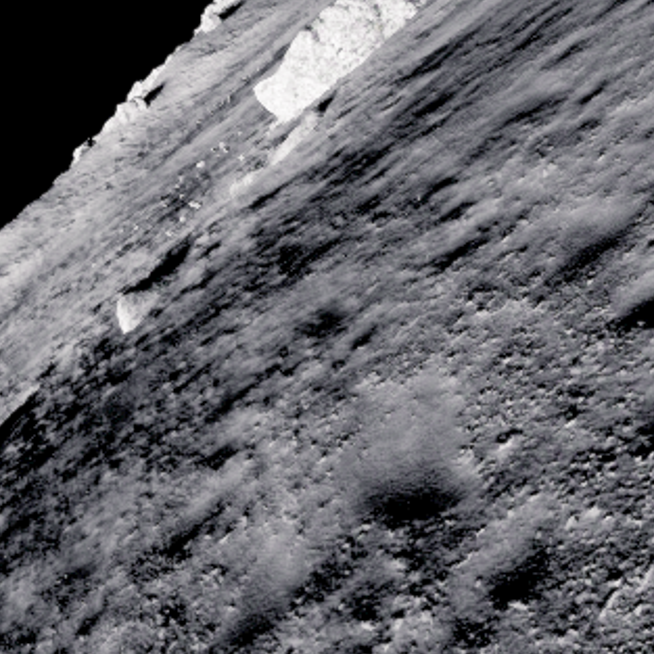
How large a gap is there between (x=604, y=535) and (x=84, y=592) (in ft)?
23.2

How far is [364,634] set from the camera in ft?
16.6

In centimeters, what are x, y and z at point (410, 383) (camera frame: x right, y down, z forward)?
(83, 50, 660)

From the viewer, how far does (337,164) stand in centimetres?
1530

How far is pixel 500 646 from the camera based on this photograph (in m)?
4.05

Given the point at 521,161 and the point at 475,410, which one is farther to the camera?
the point at 521,161

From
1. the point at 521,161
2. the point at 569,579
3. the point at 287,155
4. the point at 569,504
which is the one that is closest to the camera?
the point at 569,579

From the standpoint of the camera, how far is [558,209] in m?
6.46

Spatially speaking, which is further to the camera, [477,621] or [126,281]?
[126,281]

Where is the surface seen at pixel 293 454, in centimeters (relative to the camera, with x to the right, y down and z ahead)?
(-27, 124, 751)

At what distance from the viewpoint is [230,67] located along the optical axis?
72676mm

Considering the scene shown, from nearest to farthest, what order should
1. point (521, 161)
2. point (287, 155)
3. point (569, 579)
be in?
point (569, 579)
point (521, 161)
point (287, 155)

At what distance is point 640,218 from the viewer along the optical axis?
17.5 feet

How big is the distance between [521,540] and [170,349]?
1098 cm

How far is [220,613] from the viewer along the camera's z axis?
263 inches

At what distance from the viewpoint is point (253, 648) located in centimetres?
596

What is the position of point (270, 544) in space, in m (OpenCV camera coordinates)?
(-0.43, 1.87, 6.75)

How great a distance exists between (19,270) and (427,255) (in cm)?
6951

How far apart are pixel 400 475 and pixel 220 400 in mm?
4868

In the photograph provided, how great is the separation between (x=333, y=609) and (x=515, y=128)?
6.22 m

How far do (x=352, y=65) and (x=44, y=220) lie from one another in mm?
62865

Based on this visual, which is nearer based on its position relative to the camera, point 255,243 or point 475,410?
point 475,410

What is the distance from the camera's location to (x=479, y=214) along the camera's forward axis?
7.83 m
